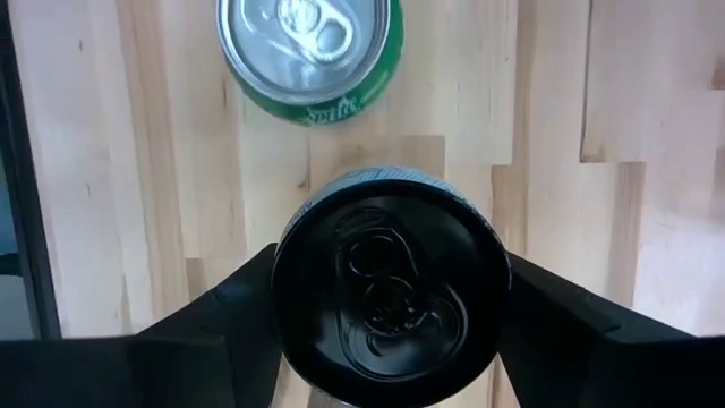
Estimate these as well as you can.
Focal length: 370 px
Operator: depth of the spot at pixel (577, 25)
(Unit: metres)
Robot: About 0.224 metres
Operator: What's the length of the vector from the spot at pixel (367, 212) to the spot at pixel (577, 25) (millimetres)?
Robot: About 225 millimetres
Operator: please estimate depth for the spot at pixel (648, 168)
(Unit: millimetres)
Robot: About 237 millimetres
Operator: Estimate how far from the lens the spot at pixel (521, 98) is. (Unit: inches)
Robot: About 9.1 inches
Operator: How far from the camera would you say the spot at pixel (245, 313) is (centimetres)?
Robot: About 6.9 centimetres
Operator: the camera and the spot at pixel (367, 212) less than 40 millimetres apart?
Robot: No
